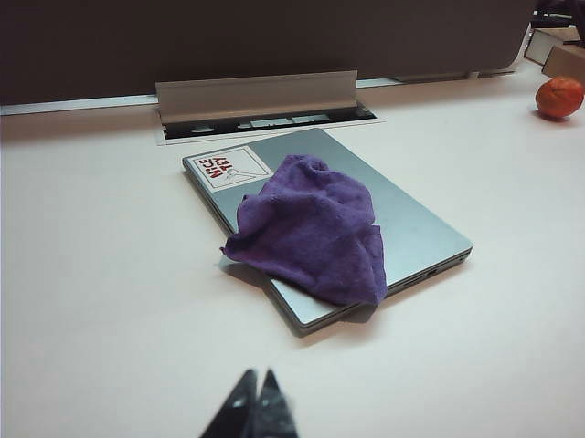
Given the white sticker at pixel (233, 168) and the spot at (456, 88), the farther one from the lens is the spot at (456, 88).
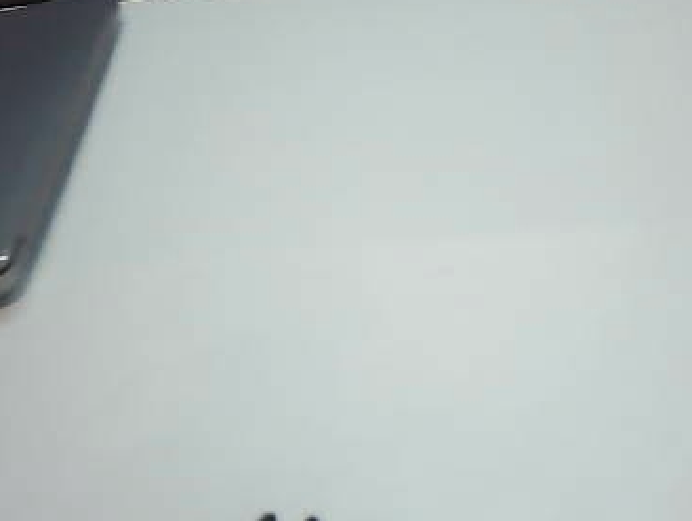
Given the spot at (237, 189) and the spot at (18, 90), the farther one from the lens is the spot at (18, 90).
